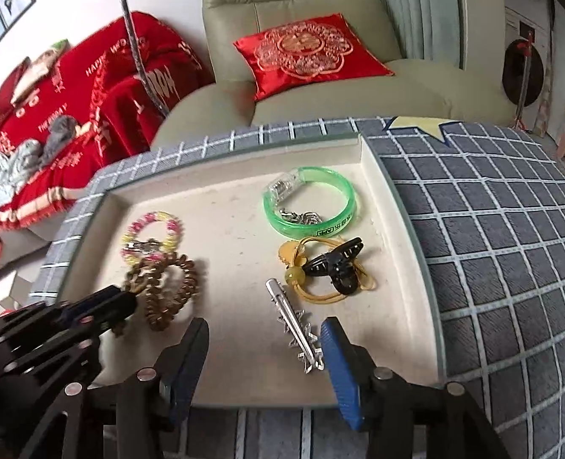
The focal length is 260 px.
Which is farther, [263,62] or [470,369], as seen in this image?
[263,62]

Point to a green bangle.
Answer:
(309,213)

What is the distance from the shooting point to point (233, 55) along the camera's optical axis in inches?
32.60

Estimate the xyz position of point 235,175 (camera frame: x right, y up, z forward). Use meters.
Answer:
(-0.047, 0.055, 0.256)

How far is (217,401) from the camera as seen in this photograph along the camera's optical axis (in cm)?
12.8

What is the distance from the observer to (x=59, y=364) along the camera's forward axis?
8.1 centimetres

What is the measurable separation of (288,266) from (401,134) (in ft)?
0.73

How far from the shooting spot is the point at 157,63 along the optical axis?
0.87 m

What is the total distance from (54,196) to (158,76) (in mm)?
649

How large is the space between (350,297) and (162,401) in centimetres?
13.0

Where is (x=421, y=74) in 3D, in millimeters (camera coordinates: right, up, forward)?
(422, 477, 602)

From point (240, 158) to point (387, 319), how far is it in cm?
18.8

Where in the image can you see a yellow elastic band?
[313, 291]

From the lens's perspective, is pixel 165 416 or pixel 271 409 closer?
pixel 165 416

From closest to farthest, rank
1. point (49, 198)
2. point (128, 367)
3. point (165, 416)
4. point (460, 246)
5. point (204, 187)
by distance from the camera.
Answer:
point (165, 416) < point (128, 367) < point (460, 246) < point (204, 187) < point (49, 198)

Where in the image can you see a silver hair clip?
(294, 325)

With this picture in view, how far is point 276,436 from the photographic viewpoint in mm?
113

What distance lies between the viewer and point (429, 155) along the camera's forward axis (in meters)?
0.24

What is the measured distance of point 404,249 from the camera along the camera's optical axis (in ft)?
0.51

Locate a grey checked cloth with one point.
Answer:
[504, 245]

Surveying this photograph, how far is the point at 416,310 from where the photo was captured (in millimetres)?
137
